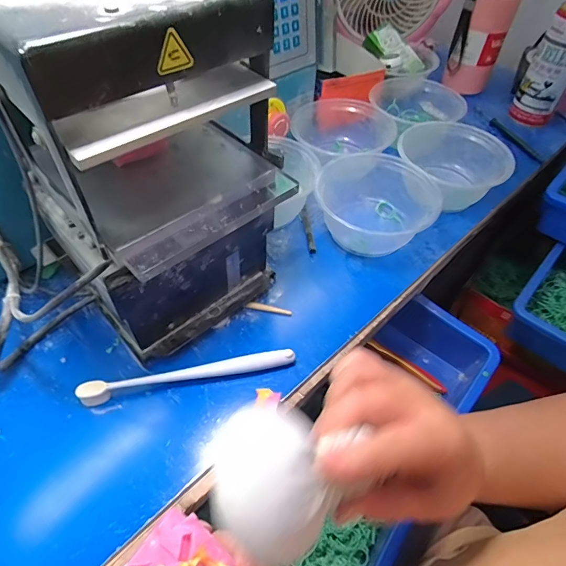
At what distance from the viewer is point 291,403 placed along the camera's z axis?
346 mm

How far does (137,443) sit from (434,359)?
1.256ft

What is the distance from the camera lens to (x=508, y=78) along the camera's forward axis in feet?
2.291

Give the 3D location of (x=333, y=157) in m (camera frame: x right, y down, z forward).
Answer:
(0.061, -0.151, 0.477)

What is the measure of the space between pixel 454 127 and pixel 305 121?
0.657ft

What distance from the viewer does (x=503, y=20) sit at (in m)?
0.587

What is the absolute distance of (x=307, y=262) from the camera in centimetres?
44.6

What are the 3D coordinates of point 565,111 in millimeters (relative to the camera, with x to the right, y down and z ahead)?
(461, -280, 646)

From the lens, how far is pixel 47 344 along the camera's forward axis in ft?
1.215

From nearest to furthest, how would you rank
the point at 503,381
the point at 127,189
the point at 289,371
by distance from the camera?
1. the point at 127,189
2. the point at 289,371
3. the point at 503,381

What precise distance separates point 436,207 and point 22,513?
455mm

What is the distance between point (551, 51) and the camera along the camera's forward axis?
0.562 metres

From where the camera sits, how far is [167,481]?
30.1 cm

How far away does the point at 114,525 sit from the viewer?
0.283 meters

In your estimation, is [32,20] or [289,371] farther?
[289,371]

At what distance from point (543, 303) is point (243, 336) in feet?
1.617

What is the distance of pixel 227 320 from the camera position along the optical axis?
393mm

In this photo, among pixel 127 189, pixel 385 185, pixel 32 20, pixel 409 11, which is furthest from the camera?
pixel 409 11

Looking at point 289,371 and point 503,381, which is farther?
point 503,381

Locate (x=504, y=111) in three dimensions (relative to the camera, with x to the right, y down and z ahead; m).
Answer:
(0.359, -0.277, 0.639)

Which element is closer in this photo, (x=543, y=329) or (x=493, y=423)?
(x=493, y=423)

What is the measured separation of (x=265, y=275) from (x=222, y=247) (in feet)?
0.285

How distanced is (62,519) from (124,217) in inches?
8.73
